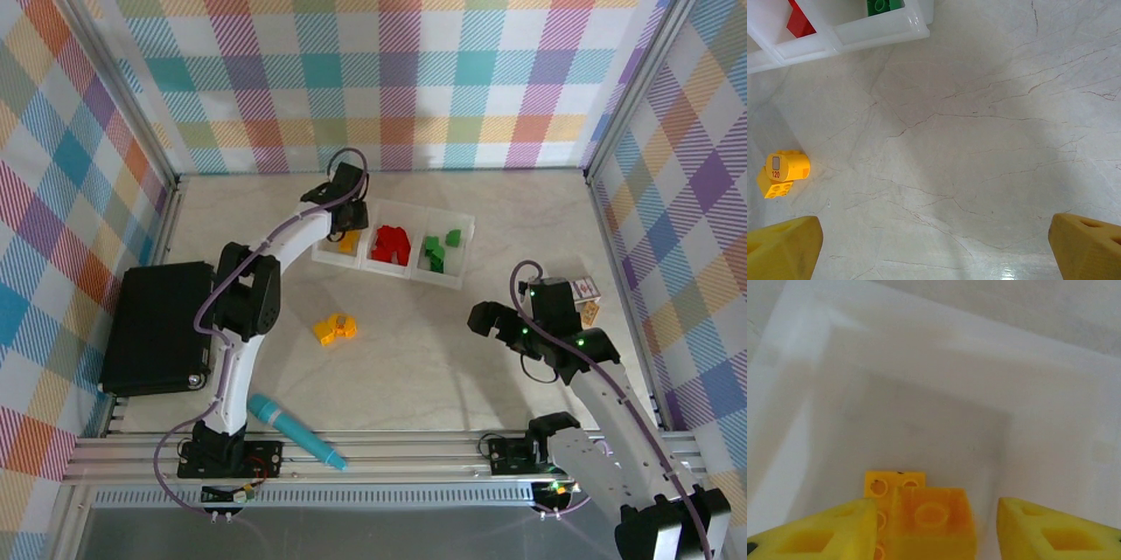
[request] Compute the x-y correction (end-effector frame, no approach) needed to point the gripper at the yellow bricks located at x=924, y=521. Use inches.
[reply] left by 0.2 in, down by 0.2 in
